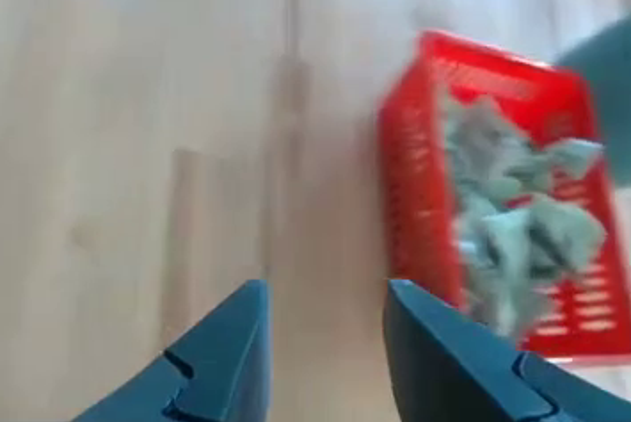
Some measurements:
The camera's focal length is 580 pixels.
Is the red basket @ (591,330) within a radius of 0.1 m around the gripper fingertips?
no
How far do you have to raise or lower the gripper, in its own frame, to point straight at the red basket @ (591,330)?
down by 0.099 m
